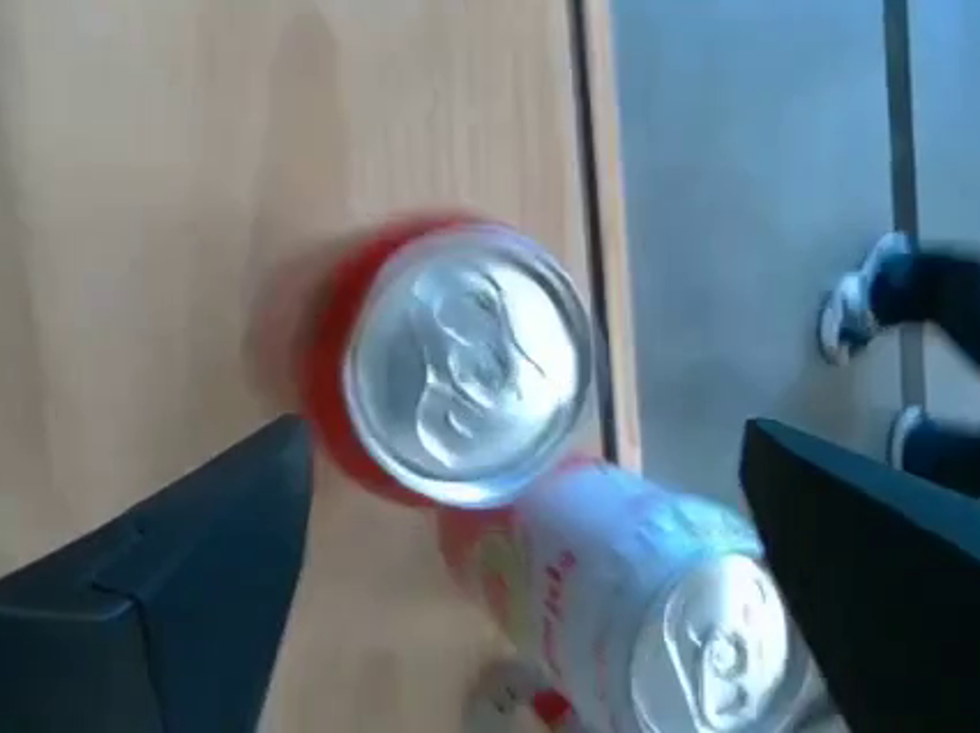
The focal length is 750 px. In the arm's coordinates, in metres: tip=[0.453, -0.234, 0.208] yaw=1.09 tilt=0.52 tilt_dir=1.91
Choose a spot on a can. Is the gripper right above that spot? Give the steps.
Can: at (448, 356)
Going straight down, the gripper lands at: (393, 399)
Error right in the image ≈ 0.015 m
Error up in the image ≈ 0.011 m
Image right, in the arm's axes = (cos(yaw), sin(yaw)) = (cos(1.09), sin(1.09)) = (0.462, 0.887)
Image up, in the arm's axes = (-sin(yaw), cos(yaw)) = (-0.887, 0.462)
Move = error right * image right + error up * image up = 0.015 * (0.462, 0.887) + 0.011 * (-0.887, 0.462) = (-0.003, 0.018) m
New position = tip + move = (0.453, -0.234) + (-0.003, 0.018) = (0.450, -0.216) m
Length of the move = sqrt((-0.003)^2 + 0.018^2) = 0.018 m
Lined up (within 0.02 m)? 0.018 < 0.02, so yes
